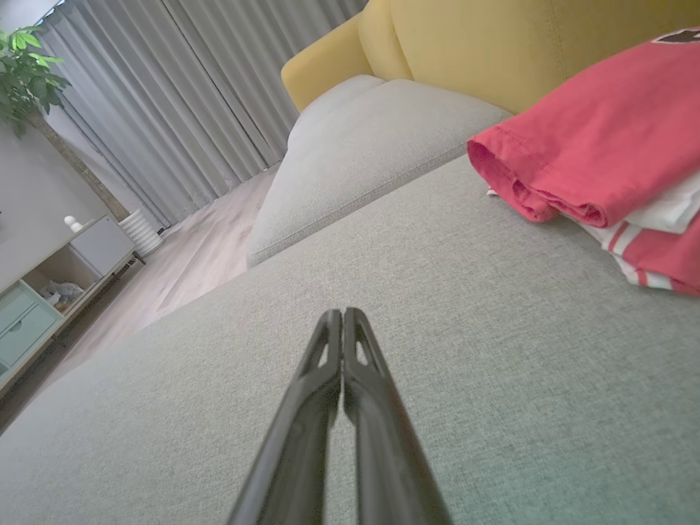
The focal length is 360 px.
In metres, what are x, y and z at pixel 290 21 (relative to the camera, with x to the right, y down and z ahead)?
(-0.503, -2.028, 3.140)

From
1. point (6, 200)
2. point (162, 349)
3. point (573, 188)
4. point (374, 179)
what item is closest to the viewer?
point (573, 188)

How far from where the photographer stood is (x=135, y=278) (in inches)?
105.61

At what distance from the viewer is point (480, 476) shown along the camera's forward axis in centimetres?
14.3

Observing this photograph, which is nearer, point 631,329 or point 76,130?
point 631,329

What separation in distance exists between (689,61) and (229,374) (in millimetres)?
359

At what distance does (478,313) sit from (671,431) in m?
0.097

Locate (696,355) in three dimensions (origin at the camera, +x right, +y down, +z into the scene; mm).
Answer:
(140, 37, 141)

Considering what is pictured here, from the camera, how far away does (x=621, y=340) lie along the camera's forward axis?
0.524ft

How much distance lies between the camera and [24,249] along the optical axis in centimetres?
232.2

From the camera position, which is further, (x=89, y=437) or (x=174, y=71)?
(x=174, y=71)

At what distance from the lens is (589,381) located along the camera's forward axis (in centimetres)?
15.2

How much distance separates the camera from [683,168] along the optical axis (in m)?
0.165

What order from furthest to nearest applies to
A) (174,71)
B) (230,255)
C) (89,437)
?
(174,71)
(230,255)
(89,437)

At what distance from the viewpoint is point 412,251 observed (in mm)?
289

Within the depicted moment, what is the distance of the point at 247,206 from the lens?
2.678 meters

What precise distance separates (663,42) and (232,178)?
380.8 centimetres

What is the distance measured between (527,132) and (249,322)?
0.262 meters

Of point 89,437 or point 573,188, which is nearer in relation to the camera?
point 573,188

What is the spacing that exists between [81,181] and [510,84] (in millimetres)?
3603

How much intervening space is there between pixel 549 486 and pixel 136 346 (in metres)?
0.468

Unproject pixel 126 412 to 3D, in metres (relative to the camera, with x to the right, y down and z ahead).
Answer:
(-0.204, 0.136, 0.308)

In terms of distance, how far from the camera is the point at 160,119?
342.7 centimetres
